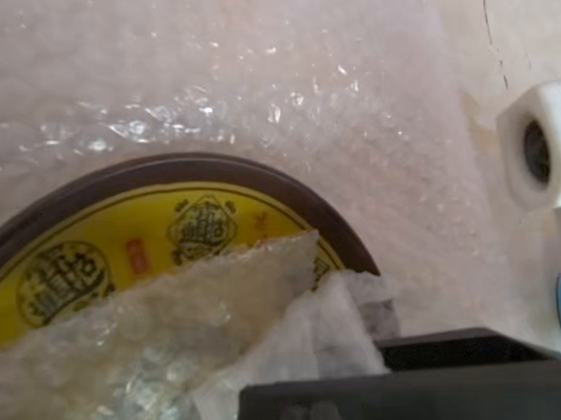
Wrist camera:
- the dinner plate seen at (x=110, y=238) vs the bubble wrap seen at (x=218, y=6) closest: The dinner plate
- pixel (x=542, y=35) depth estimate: 318 mm
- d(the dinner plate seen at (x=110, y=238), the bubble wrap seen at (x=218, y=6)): 90 mm
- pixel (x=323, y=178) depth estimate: 176 mm
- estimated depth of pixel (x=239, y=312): 140 mm
